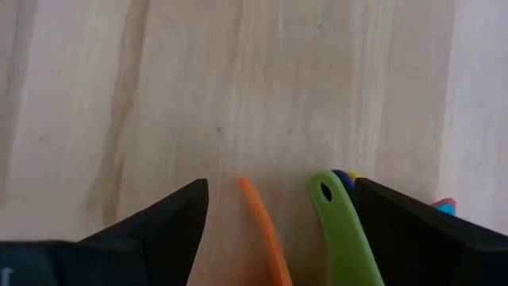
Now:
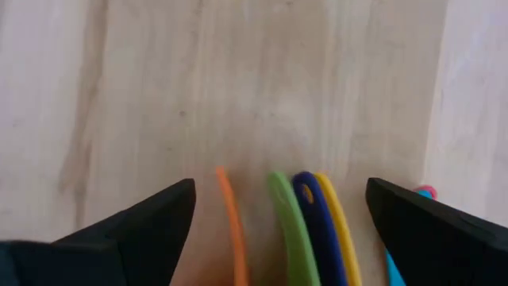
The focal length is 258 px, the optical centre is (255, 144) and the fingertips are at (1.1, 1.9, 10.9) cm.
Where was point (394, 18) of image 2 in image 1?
[409, 47]
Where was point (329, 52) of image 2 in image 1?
[355, 75]
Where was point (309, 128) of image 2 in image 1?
[338, 144]
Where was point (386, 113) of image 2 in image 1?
[405, 131]
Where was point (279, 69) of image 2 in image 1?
[312, 89]
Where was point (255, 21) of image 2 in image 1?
[289, 43]
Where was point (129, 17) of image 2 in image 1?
[168, 33]
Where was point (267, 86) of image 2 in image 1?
[301, 105]
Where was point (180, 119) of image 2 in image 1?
[217, 135]
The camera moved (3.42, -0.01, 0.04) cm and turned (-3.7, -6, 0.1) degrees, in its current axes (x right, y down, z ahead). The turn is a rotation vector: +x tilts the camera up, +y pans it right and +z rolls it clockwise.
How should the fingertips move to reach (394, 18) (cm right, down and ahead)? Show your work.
In image 1: (409, 47)
Lens distortion: small
With the camera's turn undone = (409, 47) rotated by (3.7, 6, -0.1) degrees = (453, 19)
Parallax in x = 453 − 394 = 59 px
Pixels from centre = 453 − 255 = 198 px
Depth = (focal length × move right − pixels from centre × move ahead) / parallax = (258 × 3.42 − 198 × 0.04) / 59 = (882.36 − 7.92) / 59 = 874.44 / 59 = 14.8 cm
Right of the camera = (x − centre x) × depth / focal length = (394 − 255) × 14.8 / 258 = 8.0 cm
Down from the camera = (y − centre y) × depth / focal length = (18 − 144) × 14.8 / 258 = -7.2 cm
From the fingertips = (right, down, depth) − fingertips = (8.0, -7.2, 14.8) − (1.1, 1.9, 10.9) = (6.9, -9.1, 3.9) cm
Would closing now pinch that exact spot? no
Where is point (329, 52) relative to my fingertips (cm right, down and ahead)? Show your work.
In image 1: (355, 75)
Lens distortion: small
With the camera's turn undone = (355, 75) rotated by (3.7, 6, -0.1) degrees = (390, 53)
Parallax in x = 390 − 329 = 61 px
Pixels from centre = 390 − 255 = 135 px
Depth = (focal length × move right − pixels from centre × move ahead) / parallax = (258 × 3.42 − 135 × 0.04) / 61 = (882.36 − 5.4) / 61 = 876.96 / 61 = 14.4 cm
Right of the camera = (x − centre x) × depth / focal length = (329 − 255) × 14.4 / 258 = 4.1 cm
Down from the camera = (y − centre y) × depth / focal length = (52 − 144) × 14.4 / 258 = -5.1 cm
From the fingertips = (right, down, depth) − fingertips = (4.1, -5.1, 14.4) − (1.1, 1.9, 10.9) = (3.0, -7.0, 3.5) cm
Would closing now pinch that exact spot? no
